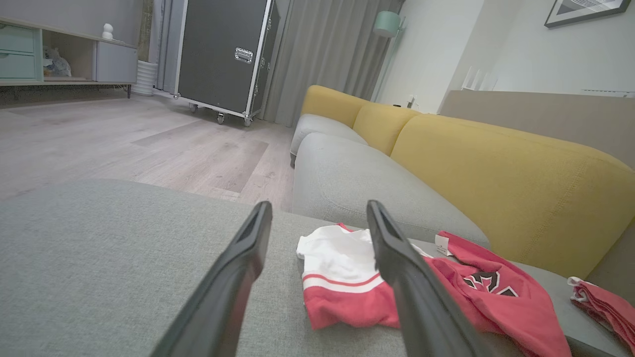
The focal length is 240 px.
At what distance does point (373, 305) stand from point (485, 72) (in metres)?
2.128

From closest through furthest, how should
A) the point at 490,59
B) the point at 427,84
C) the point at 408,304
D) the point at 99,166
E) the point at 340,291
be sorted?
the point at 408,304 < the point at 340,291 < the point at 99,166 < the point at 490,59 < the point at 427,84

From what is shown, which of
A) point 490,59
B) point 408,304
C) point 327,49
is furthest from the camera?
point 327,49

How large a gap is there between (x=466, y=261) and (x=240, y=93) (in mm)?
2416

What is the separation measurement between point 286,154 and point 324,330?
6.523 ft

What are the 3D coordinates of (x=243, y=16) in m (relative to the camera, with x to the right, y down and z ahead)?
(-0.657, -1.545, 2.100)

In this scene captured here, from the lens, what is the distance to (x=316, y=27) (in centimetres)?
312.7

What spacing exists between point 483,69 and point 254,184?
1799 mm

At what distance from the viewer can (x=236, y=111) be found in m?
2.393

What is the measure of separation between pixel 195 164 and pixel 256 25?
1535 millimetres

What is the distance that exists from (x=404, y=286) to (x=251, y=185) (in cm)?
134.4

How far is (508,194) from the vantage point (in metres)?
0.760

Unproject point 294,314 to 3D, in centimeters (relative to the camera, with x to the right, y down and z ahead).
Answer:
(-2.2, 11.6, 22.4)

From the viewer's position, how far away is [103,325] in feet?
0.558

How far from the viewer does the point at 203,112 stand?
8.694 feet

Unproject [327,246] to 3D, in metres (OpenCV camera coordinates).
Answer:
(0.012, 0.068, 0.292)

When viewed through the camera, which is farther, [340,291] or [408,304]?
[340,291]

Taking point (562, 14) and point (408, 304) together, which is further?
point (562, 14)

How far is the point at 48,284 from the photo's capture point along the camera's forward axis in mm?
185

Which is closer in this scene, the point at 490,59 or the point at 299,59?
the point at 490,59

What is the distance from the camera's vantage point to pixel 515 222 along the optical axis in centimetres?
71.2

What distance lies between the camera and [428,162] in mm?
1229

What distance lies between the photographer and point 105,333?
165 mm
